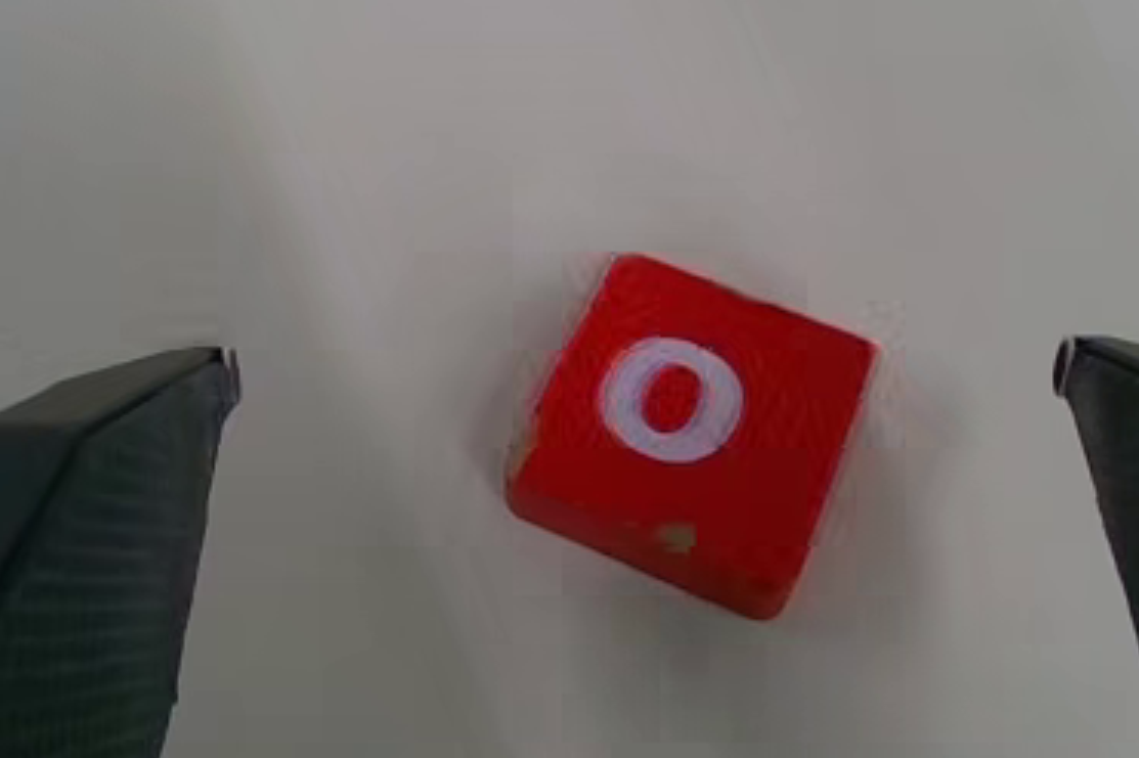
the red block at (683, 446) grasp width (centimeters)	2.9
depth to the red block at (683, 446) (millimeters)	116
